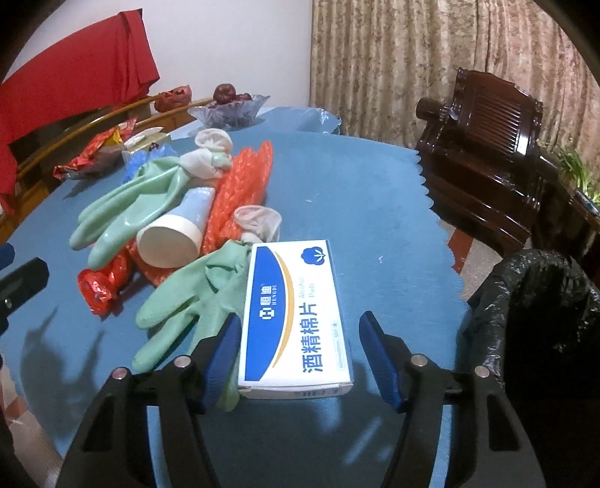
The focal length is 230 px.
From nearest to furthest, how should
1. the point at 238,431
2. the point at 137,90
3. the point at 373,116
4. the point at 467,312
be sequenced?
the point at 238,431 < the point at 467,312 < the point at 137,90 < the point at 373,116

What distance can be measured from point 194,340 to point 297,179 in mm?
248

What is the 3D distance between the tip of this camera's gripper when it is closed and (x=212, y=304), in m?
0.06

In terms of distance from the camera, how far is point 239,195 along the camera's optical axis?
0.562 ft

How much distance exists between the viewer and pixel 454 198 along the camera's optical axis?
3.238 ft

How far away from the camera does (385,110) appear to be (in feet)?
5.58

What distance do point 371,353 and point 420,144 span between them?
4.181ft

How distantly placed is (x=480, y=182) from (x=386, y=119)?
4.236 feet

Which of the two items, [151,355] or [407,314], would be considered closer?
[151,355]

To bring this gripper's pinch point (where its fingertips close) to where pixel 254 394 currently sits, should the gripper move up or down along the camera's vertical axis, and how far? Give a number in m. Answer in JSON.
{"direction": "down", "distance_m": 0.032}

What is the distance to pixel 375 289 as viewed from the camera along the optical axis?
0.17 m

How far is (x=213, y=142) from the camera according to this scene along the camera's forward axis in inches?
6.37

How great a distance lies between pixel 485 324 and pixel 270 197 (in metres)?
0.25

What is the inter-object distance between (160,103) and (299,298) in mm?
1546

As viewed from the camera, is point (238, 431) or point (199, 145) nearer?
point (238, 431)

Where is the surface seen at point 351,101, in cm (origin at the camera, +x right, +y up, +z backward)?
(50.3, 151.8, -186.5)

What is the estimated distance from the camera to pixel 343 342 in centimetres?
10.9

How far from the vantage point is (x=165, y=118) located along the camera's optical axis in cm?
99.2

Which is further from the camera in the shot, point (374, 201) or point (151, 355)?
point (374, 201)

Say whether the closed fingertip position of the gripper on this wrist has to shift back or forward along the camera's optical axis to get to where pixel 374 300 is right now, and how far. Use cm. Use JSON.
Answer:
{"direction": "forward", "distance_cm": 3.4}

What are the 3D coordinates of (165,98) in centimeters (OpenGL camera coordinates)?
(-81.6, 94.9, -97.4)

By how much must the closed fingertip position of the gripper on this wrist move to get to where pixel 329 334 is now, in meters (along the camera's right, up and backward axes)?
(0.014, -0.004, 0.016)

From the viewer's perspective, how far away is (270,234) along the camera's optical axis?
0.573ft

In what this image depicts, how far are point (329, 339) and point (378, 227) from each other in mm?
153

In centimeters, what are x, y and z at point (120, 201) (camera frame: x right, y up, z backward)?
(-13.5, 4.1, -13.1)

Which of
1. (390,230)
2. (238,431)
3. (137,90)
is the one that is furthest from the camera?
(137,90)

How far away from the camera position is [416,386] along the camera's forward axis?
0.06 m
